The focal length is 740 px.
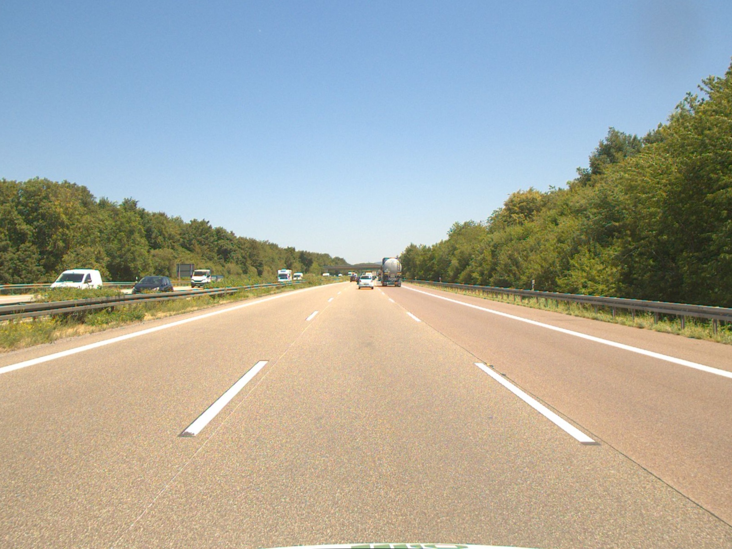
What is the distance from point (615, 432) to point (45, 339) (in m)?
13.5

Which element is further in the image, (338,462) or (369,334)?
(369,334)

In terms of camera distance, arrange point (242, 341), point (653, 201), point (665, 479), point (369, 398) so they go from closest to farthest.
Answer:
point (665, 479), point (369, 398), point (242, 341), point (653, 201)

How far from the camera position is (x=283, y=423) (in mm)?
7529

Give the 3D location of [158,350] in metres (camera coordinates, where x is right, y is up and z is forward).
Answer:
(-4.15, -1.44, 14.77)

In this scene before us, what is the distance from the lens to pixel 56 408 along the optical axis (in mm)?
8295

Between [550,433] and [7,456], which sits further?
[550,433]

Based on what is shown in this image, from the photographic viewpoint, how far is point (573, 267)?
45968mm

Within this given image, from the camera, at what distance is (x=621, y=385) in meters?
10.3

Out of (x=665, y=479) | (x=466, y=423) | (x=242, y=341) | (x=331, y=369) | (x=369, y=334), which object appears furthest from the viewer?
(x=369, y=334)

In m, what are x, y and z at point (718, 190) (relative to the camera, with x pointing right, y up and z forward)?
(13.95, 3.17, 29.16)

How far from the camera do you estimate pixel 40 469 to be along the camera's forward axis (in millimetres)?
5722

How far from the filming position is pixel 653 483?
18.1 feet

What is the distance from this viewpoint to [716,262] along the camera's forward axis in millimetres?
26886

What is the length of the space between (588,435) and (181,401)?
4683mm

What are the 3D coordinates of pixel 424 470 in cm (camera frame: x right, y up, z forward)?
(47, -148, 586)

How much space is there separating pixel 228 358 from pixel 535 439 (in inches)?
298

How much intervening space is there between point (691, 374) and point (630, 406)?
359 cm

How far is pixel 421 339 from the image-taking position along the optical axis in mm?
17683

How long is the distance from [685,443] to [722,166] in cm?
2666

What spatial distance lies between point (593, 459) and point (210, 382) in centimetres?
583

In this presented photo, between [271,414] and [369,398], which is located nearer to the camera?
[271,414]

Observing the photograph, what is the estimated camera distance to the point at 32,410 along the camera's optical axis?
825 cm
